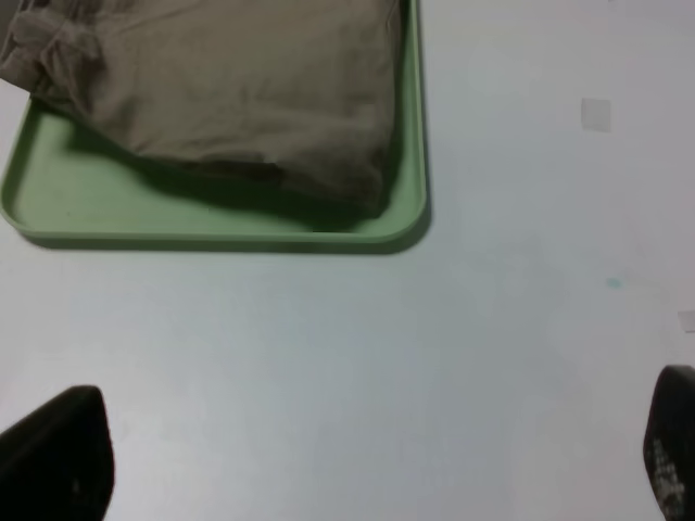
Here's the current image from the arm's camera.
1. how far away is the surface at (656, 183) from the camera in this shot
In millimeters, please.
Around 434 millimeters.
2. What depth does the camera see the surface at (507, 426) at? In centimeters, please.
Around 35.2 centimeters.
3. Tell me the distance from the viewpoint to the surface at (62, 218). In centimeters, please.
Around 41.1 centimeters.
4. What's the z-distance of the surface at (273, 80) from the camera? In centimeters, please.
Around 40.1 centimeters.
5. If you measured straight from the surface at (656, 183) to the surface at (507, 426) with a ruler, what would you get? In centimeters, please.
Around 19.7 centimeters.
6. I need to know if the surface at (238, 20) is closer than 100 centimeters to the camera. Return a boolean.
True
